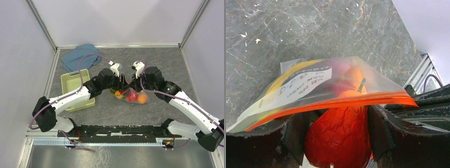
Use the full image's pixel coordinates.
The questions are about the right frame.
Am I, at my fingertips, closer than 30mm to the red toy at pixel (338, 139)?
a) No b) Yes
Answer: a
